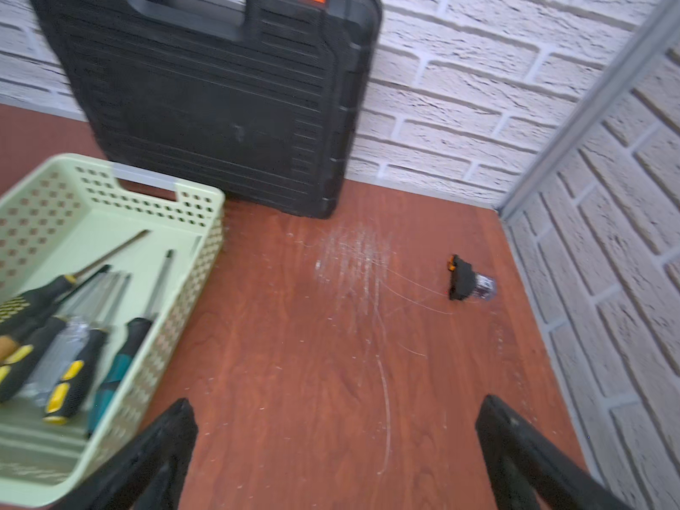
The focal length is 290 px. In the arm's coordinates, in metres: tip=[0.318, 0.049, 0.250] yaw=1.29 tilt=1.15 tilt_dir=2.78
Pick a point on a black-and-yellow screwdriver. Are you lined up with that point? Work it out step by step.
Black-and-yellow screwdriver: pixel (24, 305)
Spot straight below the gripper: (299, 471)
Error right in the image ≈ -0.306 m
Error up in the image ≈ 0.126 m
Image right, in the arm's axes = (cos(yaw), sin(yaw)) = (cos(1.29), sin(1.29)) = (0.277, 0.961)
Image up, in the arm's axes = (-sin(yaw), cos(yaw)) = (-0.961, 0.277)
Move = error right · image right + error up · image up = -0.306 · (0.277, 0.961) + 0.126 · (-0.961, 0.277) = (-0.206, -0.259) m
Target = tip + move = (0.318, 0.049) + (-0.206, -0.259) = (0.112, -0.210) m
Length of the move = √((-0.206)² + (-0.259)²) = 0.331 m
Lined up (within 0.02 m)? 0.331 ≥ 0.02, so no
